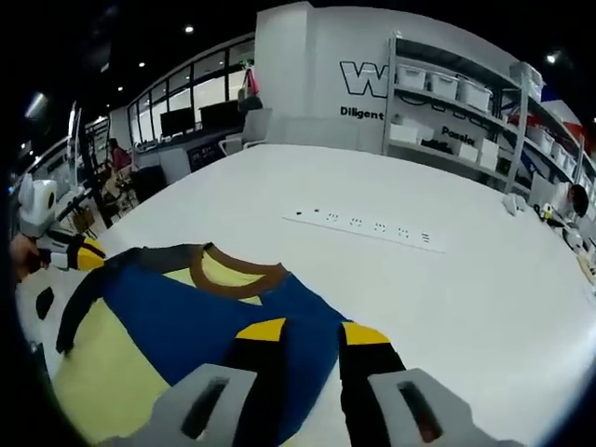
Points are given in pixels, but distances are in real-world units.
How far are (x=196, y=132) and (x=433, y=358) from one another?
2930 millimetres

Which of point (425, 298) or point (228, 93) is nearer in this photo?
point (425, 298)

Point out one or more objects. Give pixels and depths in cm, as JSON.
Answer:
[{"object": "brown collar", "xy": [235, 268], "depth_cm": 23.7}, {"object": "power strip", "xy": [368, 226], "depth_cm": 32.2}]

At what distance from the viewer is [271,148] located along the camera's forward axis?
82.9cm

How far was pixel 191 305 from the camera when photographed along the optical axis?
0.594 feet

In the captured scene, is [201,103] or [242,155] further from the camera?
[201,103]

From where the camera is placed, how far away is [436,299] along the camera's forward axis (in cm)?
19.7

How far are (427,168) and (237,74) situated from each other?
349.4 centimetres

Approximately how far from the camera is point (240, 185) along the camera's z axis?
0.47 metres

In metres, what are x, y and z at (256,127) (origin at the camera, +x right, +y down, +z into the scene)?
(-0.581, -1.149, 1.867)

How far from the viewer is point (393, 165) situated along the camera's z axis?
0.66 m

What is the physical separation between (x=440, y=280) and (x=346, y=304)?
140mm

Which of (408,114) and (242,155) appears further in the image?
(408,114)

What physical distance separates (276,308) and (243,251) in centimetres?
11.1

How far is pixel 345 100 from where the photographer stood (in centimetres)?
199.4

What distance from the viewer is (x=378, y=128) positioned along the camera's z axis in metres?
2.07

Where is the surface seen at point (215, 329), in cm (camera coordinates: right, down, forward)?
(-9.4, 9.7, 16.3)

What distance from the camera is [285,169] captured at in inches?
22.23
